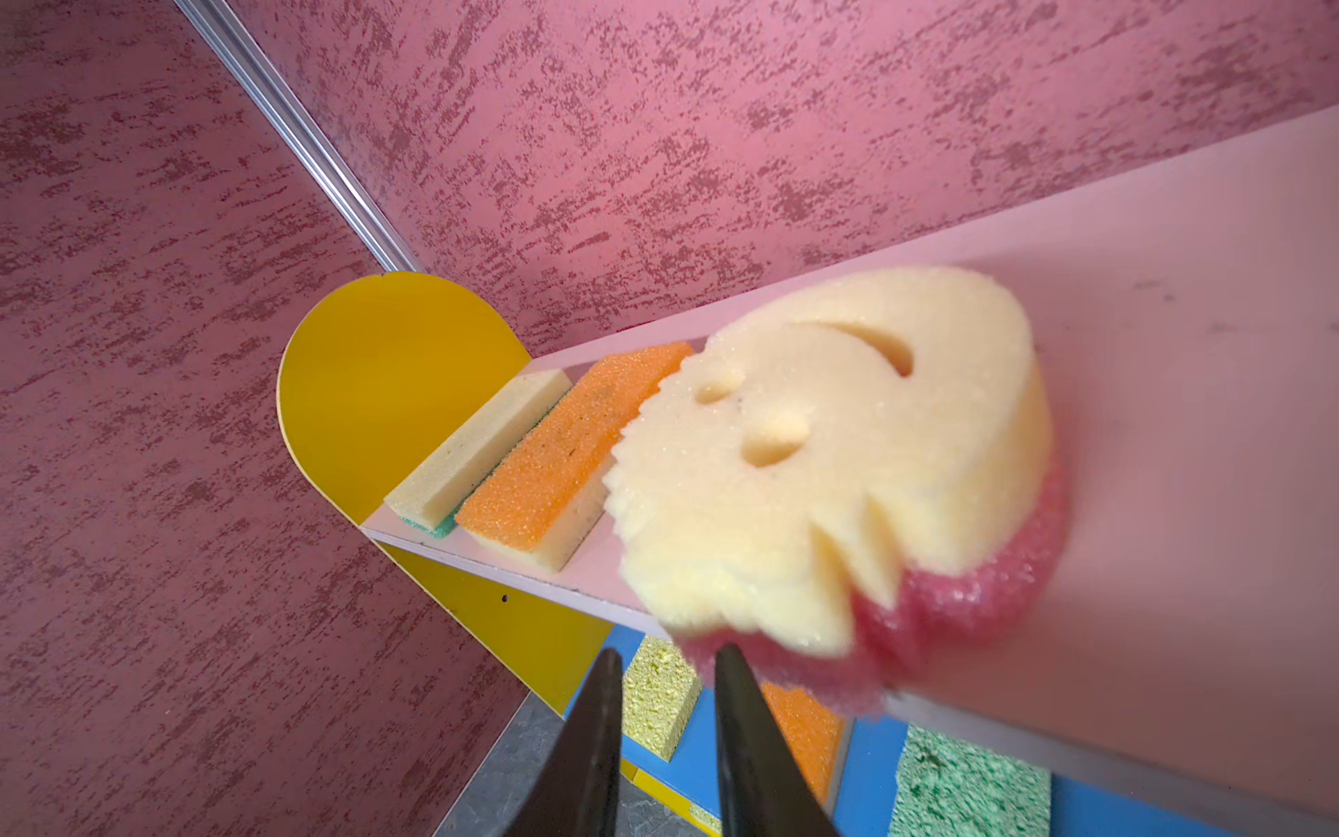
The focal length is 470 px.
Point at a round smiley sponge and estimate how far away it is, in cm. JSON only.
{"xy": [839, 542], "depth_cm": 7.7}
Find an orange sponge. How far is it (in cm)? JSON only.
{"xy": [532, 510], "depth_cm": 17.7}
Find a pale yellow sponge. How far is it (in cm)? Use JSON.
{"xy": [434, 489], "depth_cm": 25.4}
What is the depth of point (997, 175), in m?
0.236
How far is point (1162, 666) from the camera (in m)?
0.072
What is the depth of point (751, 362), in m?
0.123
